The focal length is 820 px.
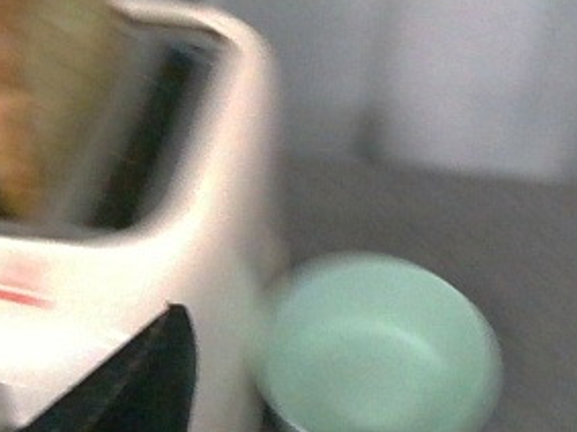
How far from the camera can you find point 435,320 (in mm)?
449

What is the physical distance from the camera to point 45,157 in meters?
0.336

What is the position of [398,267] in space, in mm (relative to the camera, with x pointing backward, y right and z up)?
(-451, 62, -29)

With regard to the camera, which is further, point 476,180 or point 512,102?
point 476,180

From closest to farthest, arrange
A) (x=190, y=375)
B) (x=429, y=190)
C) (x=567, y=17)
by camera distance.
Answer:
(x=190, y=375)
(x=567, y=17)
(x=429, y=190)

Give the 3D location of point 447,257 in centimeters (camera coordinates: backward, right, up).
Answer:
(-52.3, 10.4, -2.7)

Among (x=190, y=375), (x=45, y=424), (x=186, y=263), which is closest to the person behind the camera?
(x=45, y=424)

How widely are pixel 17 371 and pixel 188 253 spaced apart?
0.066m

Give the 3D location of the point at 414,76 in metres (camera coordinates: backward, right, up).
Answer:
(-0.542, 0.086, 0.095)

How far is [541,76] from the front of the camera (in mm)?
514

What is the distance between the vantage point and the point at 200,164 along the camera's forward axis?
1.087ft

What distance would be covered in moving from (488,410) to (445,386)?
0.031 m

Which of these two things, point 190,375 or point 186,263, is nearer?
point 190,375

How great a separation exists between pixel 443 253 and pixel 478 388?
0.141 m

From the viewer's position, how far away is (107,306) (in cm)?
28.0

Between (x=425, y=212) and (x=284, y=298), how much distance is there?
0.517 feet

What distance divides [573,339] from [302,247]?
178mm

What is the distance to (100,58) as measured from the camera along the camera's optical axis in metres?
0.374

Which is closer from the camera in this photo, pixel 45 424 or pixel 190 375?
pixel 45 424

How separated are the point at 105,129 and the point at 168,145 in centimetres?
3.1

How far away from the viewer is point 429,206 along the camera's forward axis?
559 mm

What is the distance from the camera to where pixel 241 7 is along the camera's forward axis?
50.4cm

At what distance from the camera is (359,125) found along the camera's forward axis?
0.586 metres
